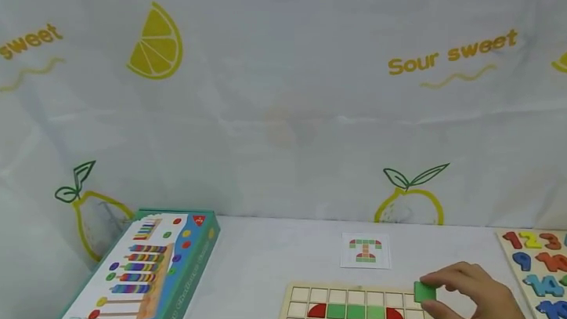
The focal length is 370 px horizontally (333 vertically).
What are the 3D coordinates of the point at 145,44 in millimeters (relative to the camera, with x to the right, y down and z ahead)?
(-181, -167, 542)

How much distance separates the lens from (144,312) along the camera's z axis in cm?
51.1

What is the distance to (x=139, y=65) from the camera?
0.567 meters

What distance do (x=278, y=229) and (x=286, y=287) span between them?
151mm

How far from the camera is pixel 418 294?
0.367m

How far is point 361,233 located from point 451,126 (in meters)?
0.271

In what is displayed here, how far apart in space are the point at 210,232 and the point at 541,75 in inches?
23.37

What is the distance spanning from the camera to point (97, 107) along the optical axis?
614mm

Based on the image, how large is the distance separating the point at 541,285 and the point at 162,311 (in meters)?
0.572

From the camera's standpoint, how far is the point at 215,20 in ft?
1.667

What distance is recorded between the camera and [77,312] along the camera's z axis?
1.716 ft

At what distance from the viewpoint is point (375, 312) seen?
510 millimetres

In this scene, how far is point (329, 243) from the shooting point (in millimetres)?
650

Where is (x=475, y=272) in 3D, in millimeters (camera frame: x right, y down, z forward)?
(206, 134, 357)

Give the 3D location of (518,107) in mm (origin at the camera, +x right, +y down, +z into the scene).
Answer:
(353, -88, 519)

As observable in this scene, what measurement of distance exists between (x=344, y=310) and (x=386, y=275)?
10.1 cm

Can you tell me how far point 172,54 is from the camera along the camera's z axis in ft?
1.763

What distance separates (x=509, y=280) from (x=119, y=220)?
72.1cm
